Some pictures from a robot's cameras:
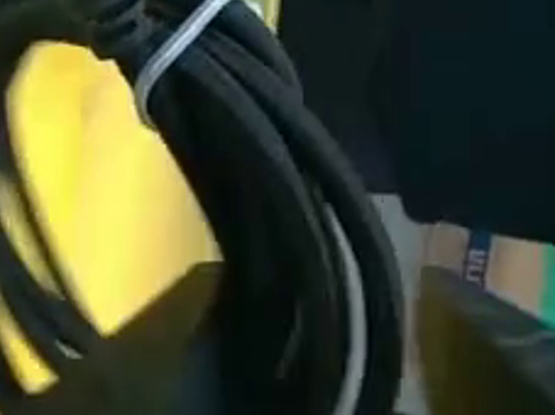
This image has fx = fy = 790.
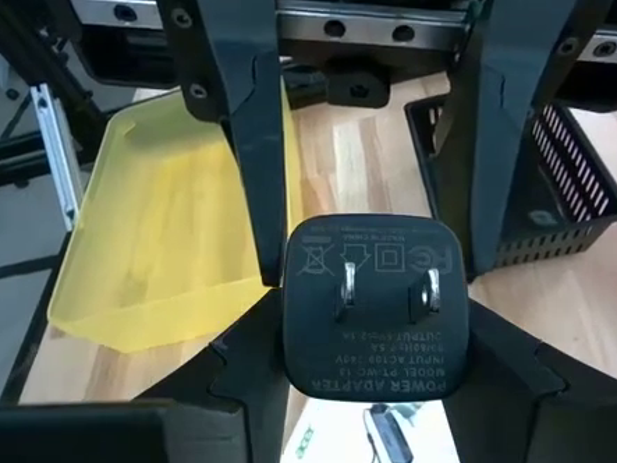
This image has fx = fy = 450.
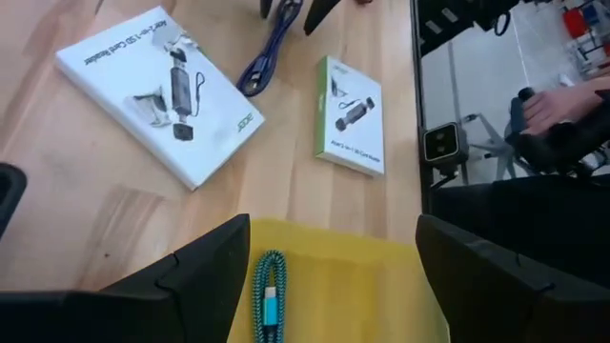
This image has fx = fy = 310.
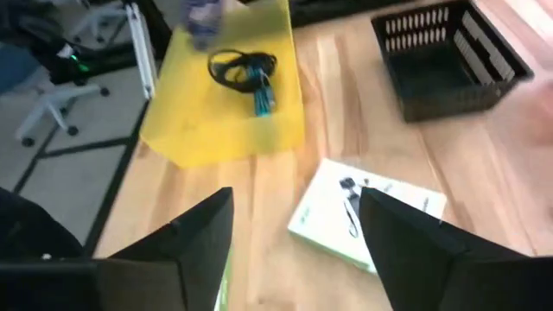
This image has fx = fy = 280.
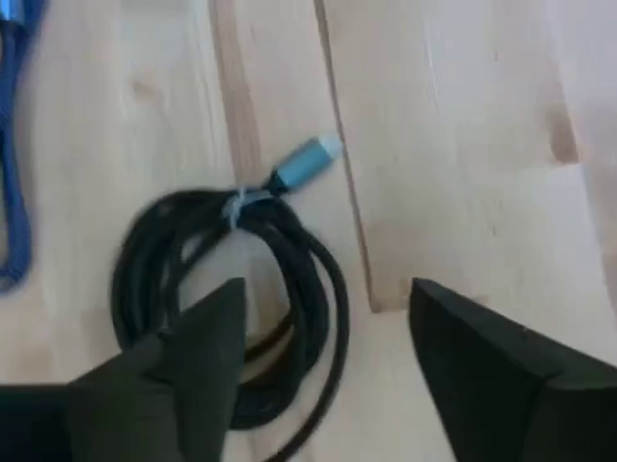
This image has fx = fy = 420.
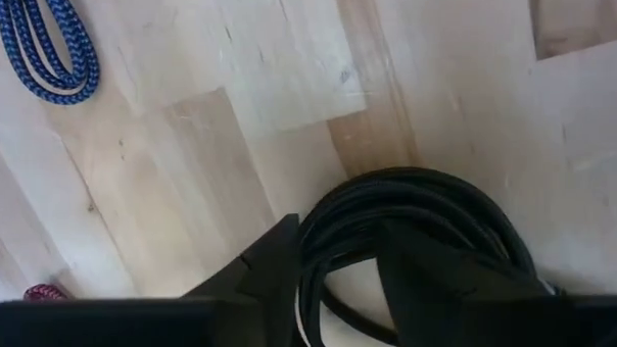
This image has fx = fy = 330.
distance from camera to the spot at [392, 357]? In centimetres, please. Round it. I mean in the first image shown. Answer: about 11 cm
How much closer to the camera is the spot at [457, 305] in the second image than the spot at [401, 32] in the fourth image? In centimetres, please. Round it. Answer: 29 cm
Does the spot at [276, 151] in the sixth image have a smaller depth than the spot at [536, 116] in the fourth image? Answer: yes
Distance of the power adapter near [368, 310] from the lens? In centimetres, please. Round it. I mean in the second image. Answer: about 8 cm
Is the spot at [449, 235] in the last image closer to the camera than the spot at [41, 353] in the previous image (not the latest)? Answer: yes
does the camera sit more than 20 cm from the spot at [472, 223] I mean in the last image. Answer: no
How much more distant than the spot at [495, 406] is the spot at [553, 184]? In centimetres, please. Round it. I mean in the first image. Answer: about 46 cm
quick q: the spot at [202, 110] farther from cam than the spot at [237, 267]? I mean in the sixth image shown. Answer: yes
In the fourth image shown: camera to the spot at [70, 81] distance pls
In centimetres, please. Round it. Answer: about 58 cm
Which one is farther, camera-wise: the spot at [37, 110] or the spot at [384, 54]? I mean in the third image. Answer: the spot at [384, 54]
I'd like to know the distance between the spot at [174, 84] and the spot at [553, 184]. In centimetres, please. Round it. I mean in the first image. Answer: about 49 cm
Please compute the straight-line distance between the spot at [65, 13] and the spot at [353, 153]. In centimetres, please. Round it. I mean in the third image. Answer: about 25 cm
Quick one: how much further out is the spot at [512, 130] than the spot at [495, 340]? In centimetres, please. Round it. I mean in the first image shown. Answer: about 46 cm
